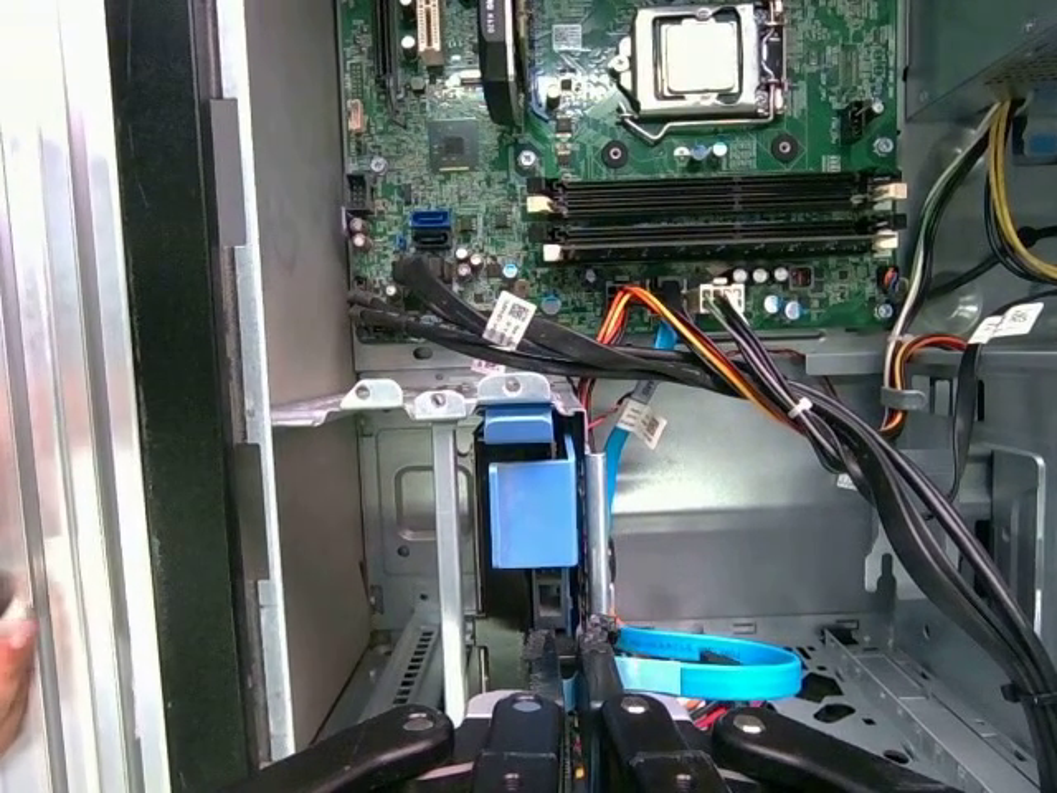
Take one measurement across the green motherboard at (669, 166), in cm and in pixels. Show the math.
True size ≈ 24.3 cm
Endpoints: (346, 166), (894, 166)
Size in the image = 894 - 346 = 548 px
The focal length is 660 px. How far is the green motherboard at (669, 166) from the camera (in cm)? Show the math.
Distance = focal length * true size / size in the image = 660 * 24.3 / 548 = 29.3 cm
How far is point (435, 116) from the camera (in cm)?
28.9
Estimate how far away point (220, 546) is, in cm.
14.4
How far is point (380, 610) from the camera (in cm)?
31.7
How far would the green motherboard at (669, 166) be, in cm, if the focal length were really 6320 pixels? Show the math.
Distance = focal length * true size / size in the image = 6320 * 24.3 / 548 = 280.2 cm
